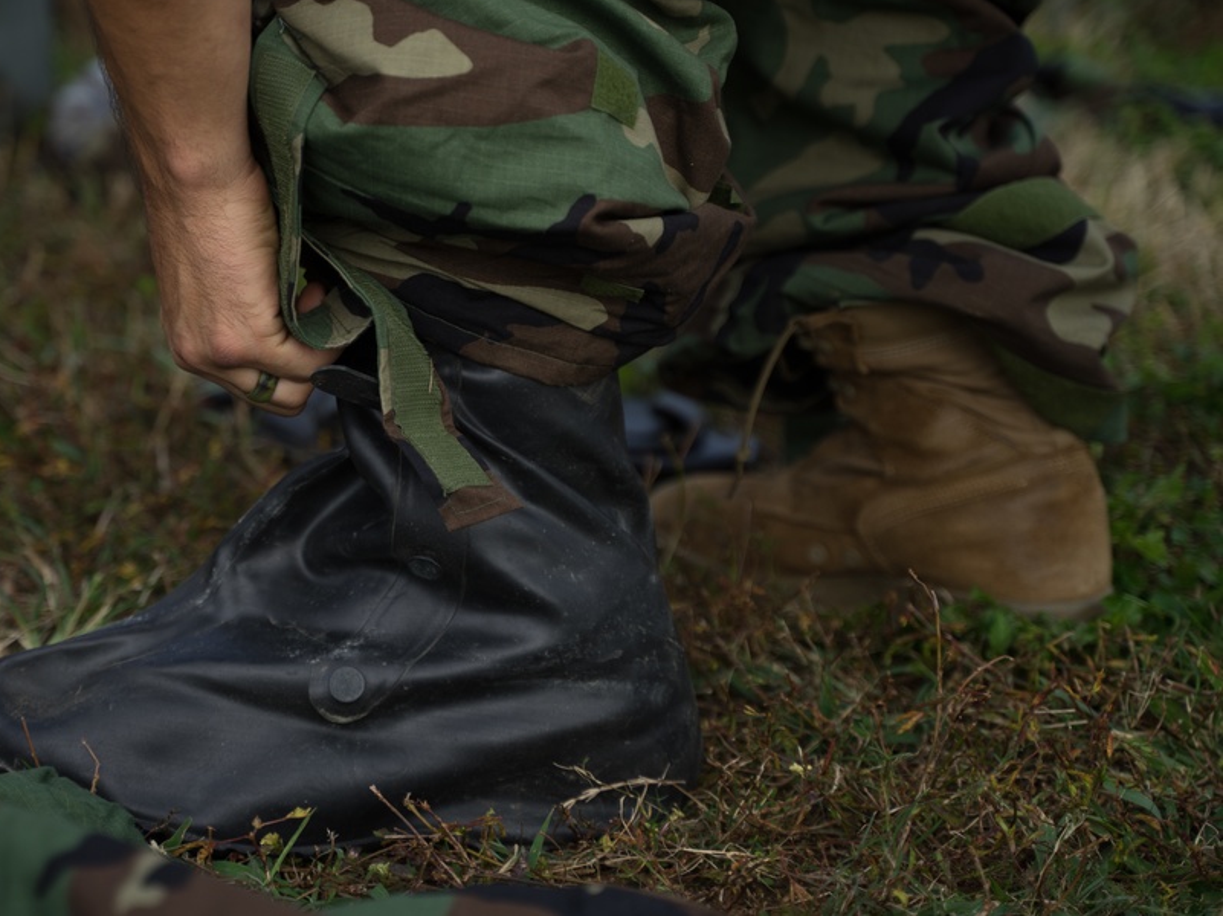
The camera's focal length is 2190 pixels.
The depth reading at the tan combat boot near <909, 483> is 1142 millimeters.
